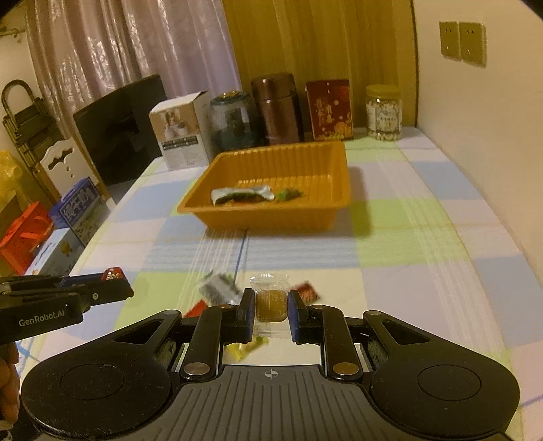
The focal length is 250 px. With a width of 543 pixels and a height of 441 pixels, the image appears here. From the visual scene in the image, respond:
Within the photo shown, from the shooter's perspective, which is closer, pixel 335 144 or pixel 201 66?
pixel 335 144

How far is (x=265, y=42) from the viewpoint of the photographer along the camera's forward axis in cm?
52.5

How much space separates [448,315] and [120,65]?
192.6 centimetres

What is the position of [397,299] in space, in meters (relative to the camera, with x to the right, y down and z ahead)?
(0.152, 0.080, 0.275)

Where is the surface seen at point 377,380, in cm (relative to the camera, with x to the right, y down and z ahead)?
(2.5, 3.5, 5.0)

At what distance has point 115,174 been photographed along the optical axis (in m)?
0.91

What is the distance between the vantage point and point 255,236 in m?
0.41

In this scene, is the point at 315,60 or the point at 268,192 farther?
the point at 315,60

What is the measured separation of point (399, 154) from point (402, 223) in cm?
25.3

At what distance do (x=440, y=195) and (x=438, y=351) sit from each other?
445 mm

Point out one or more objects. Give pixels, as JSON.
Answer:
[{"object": "clear-wrapped sweet", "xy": [270, 303]}]

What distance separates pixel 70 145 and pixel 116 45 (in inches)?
28.04

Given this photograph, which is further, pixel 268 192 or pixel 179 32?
pixel 179 32

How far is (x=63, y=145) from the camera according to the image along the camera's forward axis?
1.05m

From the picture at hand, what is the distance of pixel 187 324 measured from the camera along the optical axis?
0.09m

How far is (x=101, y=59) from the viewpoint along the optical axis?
3.635 ft

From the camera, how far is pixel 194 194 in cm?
43.0

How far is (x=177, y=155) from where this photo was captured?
2.078ft
